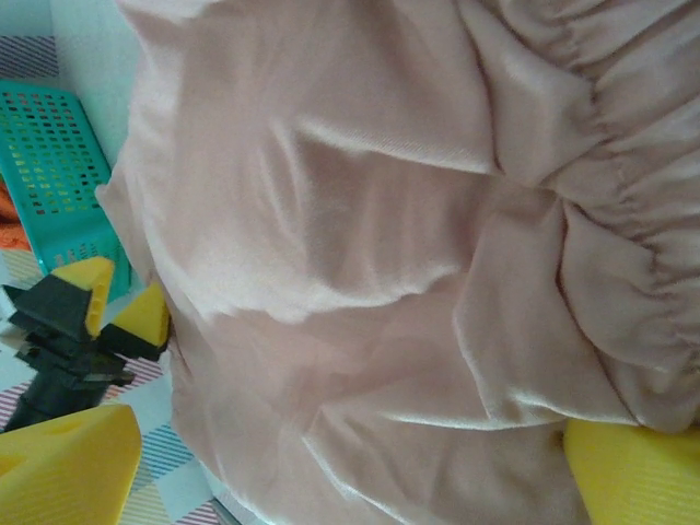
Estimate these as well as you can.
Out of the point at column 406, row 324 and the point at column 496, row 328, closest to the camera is the point at column 496, row 328.
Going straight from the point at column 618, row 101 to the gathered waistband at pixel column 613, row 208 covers 20 mm.
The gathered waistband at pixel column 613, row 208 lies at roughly 84 mm from the camera.
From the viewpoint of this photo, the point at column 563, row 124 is 84 mm away.
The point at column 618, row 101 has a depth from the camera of 80 mm.
